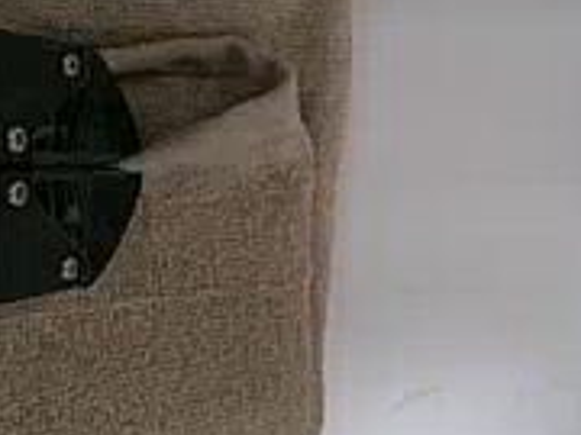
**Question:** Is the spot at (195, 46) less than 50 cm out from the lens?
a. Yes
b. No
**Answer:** a

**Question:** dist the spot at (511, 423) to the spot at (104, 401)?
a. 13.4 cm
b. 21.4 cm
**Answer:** b

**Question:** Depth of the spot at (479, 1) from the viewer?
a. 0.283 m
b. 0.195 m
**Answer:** a

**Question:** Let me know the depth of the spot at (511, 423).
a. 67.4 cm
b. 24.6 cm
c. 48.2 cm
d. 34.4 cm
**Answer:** d

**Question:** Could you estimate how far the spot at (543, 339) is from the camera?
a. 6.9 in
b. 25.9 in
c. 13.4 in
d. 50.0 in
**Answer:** c

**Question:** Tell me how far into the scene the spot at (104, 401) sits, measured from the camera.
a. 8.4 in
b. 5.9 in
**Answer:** a

